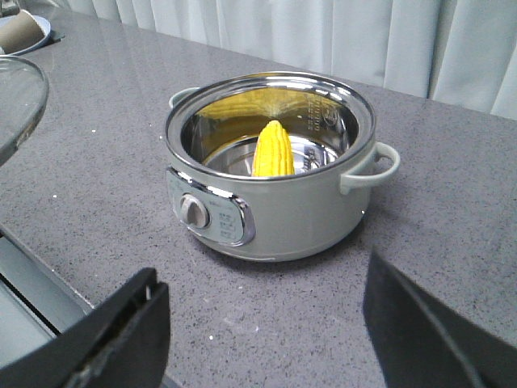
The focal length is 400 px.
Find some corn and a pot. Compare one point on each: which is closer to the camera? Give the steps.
Corn: pixel (273, 161), depth ≈ 45.8 cm
Pot: pixel (287, 217), depth ≈ 39.0 cm
Depths: 39.0 < 45.8
Closer to the camera: pot
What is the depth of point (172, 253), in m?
0.48
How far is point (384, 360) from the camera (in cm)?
10.2
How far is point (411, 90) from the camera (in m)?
0.75
